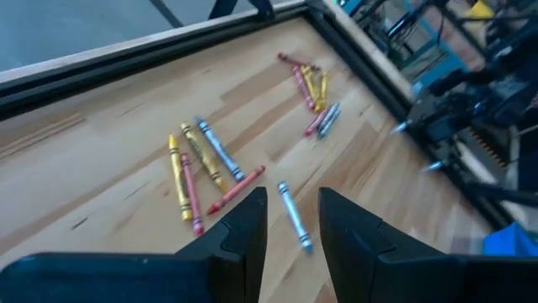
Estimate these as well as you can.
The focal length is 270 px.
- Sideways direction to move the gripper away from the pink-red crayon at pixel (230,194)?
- right
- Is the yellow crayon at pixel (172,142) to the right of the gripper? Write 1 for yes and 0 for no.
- 0
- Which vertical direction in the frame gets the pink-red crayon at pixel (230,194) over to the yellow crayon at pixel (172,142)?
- up
